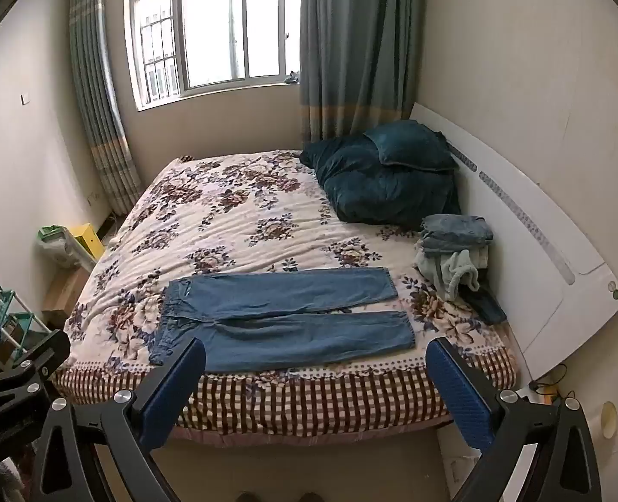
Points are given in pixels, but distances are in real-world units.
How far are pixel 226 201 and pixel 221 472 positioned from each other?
1.36 m

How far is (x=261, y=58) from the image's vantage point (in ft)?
5.58

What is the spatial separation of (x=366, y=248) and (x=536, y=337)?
0.81 meters

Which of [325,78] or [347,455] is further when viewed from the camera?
[325,78]

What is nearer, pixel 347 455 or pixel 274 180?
pixel 347 455

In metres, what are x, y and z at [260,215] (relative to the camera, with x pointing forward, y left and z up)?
(1.304, 0.243, 0.177)

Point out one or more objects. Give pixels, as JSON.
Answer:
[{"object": "white headboard", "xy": [545, 246]}]

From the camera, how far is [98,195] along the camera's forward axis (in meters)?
1.96

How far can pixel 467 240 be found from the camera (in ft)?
3.09

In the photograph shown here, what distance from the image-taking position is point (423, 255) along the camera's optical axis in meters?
1.00

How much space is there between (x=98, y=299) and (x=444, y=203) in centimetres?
169.4

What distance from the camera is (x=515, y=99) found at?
741 millimetres

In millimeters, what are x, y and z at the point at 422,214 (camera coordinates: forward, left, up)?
(1165, -535, 175)

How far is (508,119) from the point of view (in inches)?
32.26

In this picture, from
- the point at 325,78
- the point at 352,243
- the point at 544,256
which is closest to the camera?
the point at 544,256

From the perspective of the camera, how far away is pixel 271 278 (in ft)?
3.29

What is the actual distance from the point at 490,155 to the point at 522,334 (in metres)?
0.81

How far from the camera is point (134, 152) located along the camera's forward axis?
6.489 feet
